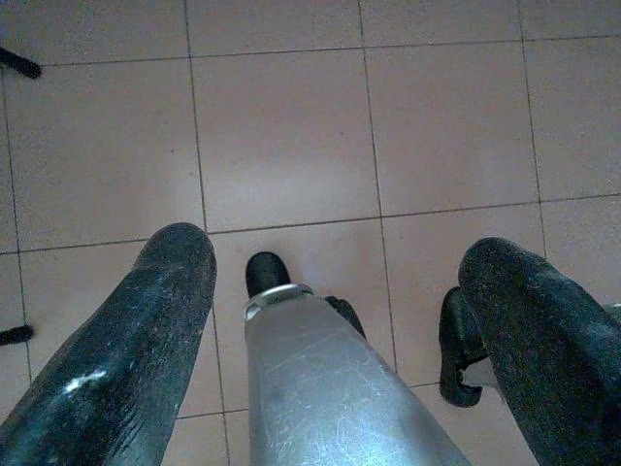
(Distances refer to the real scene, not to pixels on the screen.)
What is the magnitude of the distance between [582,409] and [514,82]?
767 millimetres

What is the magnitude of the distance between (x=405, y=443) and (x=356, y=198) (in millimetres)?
557

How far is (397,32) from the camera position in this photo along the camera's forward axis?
2.194 ft

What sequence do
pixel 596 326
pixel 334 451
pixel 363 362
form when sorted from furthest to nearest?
1. pixel 363 362
2. pixel 334 451
3. pixel 596 326

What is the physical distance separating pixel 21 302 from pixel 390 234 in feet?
1.947

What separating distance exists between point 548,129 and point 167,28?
2.218 feet

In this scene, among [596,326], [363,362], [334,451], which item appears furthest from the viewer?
[363,362]

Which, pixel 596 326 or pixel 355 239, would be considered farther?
pixel 355 239

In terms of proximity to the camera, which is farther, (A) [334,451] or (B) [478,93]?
(B) [478,93]

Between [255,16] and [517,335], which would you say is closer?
[517,335]

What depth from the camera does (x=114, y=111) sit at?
623mm

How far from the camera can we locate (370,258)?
660 mm

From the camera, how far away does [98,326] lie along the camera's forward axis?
0.060 m

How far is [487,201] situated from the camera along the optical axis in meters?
0.685

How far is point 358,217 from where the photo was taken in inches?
25.97

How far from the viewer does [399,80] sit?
0.671 meters

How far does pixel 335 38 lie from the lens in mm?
658

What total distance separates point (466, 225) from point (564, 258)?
7.63 inches

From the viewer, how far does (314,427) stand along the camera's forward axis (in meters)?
0.125

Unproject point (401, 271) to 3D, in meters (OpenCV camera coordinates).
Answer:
(0.147, 0.065, 0.665)

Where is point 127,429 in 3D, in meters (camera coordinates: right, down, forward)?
(-0.028, 0.029, 0.058)

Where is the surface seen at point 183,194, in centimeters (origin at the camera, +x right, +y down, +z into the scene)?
(-21.0, -6.2, 63.1)

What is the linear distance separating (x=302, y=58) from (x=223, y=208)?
28.1 cm
